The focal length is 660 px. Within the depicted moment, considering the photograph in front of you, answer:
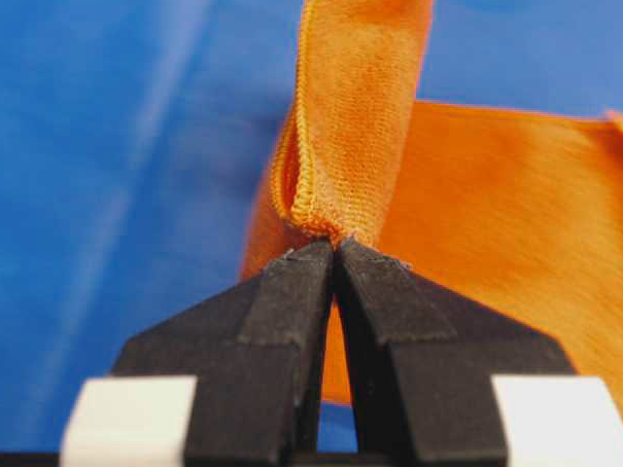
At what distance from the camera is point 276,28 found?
0.36 meters

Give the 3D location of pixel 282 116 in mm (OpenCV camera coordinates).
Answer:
(-14, -59, 329)

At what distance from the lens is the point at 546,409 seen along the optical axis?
0.247ft

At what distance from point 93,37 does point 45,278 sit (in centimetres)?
14.7

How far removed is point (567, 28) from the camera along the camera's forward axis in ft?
1.14

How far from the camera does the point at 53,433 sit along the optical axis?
25.8 cm

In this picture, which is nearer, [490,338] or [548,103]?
[490,338]

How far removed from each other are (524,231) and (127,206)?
0.591 ft

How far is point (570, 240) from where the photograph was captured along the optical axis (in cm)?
27.7

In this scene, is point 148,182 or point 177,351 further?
point 148,182

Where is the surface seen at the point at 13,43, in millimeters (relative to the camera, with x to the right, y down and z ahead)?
(-166, -106, 362)

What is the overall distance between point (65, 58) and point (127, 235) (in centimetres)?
12.1

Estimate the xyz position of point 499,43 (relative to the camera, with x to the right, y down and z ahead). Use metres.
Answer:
(0.099, -0.100, 0.345)

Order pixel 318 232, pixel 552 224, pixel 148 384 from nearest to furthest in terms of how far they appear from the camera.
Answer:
pixel 148 384
pixel 318 232
pixel 552 224

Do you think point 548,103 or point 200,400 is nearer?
point 200,400

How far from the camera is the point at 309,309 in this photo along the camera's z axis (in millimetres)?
110

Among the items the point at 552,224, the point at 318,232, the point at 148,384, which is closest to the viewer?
the point at 148,384

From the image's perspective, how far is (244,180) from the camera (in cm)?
31.1

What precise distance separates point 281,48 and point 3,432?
22.7cm

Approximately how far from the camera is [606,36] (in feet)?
1.13

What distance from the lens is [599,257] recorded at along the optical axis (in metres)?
0.27

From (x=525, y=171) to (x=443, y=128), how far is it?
0.04 m

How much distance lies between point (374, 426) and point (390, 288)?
0.080 ft
